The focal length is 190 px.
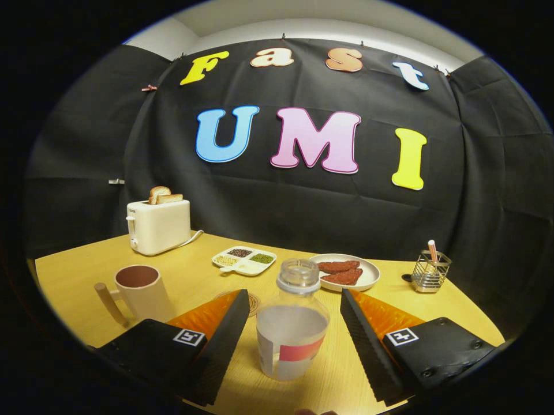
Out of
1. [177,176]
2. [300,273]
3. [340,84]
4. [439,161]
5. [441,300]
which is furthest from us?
[177,176]

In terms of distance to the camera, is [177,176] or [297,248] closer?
[297,248]

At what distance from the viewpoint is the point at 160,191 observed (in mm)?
538

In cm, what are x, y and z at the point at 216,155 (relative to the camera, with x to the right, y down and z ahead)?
(-26.3, -25.7, 76.0)

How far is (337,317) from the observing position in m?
0.241

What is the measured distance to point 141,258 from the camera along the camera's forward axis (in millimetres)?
431

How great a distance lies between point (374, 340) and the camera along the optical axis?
0.060m

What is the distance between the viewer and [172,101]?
810 millimetres

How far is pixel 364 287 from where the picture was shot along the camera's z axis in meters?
0.320

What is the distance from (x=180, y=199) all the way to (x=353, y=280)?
572mm

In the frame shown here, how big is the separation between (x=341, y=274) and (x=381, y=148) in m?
0.548

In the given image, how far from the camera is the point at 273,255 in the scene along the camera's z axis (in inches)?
18.50

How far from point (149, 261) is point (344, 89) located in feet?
3.273

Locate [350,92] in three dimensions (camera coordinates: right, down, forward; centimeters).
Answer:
(28.9, -56.5, 61.1)

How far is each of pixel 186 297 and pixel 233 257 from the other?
0.593 ft

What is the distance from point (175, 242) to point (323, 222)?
0.528m

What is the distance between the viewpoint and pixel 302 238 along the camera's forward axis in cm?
70.5

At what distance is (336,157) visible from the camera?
651mm

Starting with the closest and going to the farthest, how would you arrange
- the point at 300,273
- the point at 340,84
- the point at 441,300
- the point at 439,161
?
the point at 300,273
the point at 441,300
the point at 439,161
the point at 340,84

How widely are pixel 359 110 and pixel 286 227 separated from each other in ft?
2.032

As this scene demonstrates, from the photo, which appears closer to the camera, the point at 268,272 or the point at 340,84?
the point at 268,272

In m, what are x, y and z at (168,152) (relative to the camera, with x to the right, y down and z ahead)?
(-0.566, -0.325, 0.819)

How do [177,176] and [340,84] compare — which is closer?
[340,84]
